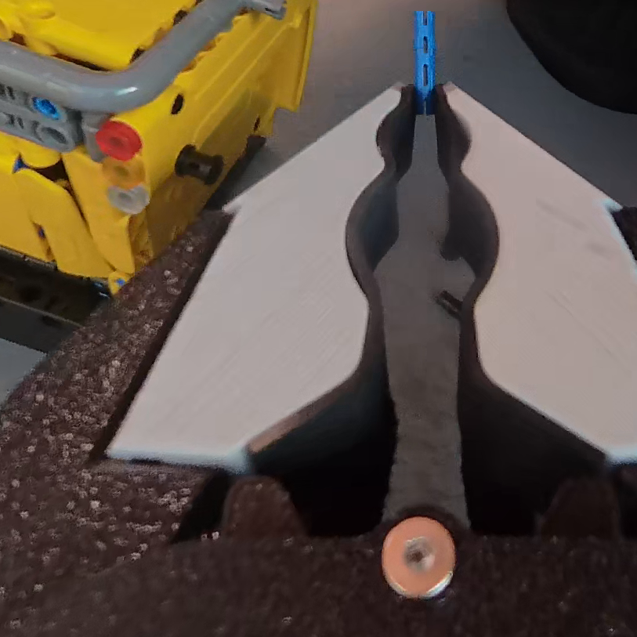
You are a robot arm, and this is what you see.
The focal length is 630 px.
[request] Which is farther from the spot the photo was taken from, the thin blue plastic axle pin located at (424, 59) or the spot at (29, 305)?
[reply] spot at (29, 305)
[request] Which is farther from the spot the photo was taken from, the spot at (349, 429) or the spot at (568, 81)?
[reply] spot at (568, 81)
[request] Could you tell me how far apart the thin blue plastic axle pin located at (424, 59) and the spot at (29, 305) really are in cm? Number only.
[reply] 11.9
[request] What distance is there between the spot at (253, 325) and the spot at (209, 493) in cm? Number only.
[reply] 2.0
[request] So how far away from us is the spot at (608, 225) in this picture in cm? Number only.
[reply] 8.7
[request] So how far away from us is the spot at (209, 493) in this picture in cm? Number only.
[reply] 7.0
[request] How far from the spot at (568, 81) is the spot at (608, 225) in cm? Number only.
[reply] 24.1
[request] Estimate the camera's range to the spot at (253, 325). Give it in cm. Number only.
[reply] 8.3
